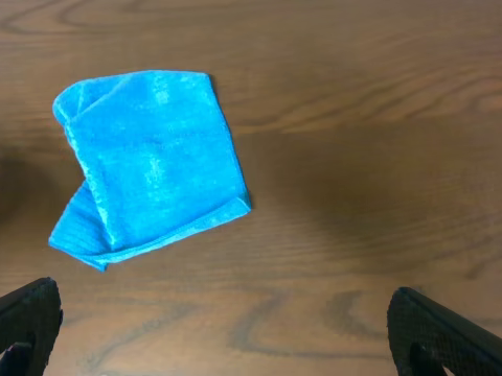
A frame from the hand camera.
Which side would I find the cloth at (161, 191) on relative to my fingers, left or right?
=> left
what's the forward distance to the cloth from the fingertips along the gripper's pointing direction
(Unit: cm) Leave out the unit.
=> 25.6
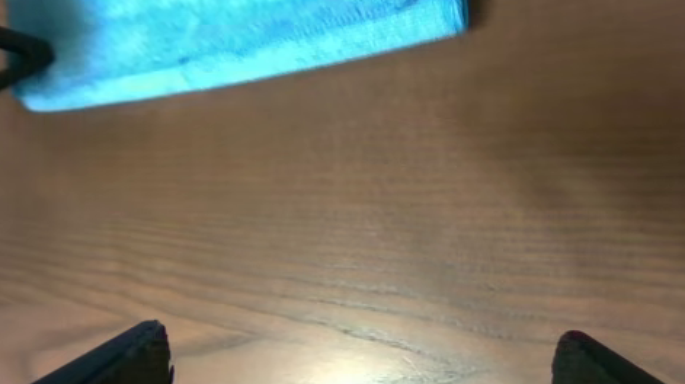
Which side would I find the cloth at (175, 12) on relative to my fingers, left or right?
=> left
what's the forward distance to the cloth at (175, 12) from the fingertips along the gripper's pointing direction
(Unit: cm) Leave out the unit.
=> 21.8
